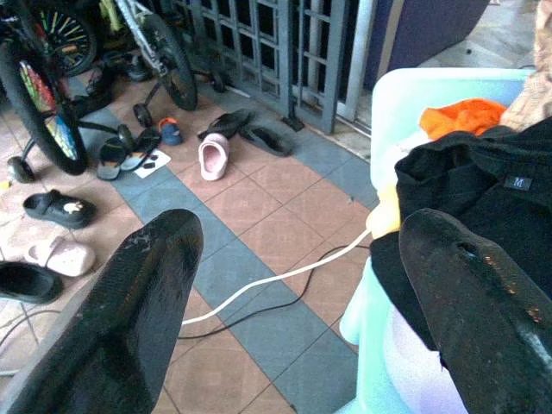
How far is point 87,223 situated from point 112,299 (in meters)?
1.12

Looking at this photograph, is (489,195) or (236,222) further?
(236,222)

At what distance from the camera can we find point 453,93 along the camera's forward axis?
1.263ft

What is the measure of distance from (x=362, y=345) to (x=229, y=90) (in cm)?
120.7

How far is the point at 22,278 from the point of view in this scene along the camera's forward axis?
916 millimetres

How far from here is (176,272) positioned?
79 mm

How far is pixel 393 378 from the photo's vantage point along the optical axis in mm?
443

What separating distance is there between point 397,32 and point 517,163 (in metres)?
1.17

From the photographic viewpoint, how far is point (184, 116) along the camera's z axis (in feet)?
4.38

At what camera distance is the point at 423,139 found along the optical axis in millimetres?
332

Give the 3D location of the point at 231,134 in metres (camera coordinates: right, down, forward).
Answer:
(-0.167, -0.253, 1.216)

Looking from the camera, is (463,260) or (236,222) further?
(236,222)

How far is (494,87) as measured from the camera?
36.8 centimetres

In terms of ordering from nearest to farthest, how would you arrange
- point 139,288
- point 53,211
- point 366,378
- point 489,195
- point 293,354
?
1. point 139,288
2. point 489,195
3. point 366,378
4. point 293,354
5. point 53,211

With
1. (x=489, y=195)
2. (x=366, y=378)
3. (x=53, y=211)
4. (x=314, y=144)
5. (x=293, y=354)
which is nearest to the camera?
(x=489, y=195)

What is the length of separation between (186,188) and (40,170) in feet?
1.79

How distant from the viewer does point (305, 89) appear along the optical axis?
1.21 m

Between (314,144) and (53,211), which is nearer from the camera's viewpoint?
(53,211)

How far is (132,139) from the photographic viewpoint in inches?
47.07

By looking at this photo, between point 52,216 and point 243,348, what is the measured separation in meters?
0.70

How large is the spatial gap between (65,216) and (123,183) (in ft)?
0.66

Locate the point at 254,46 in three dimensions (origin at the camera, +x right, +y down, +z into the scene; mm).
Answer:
(-89, -571, 1222)

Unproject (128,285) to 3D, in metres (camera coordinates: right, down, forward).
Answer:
(-0.027, 0.014, 0.062)
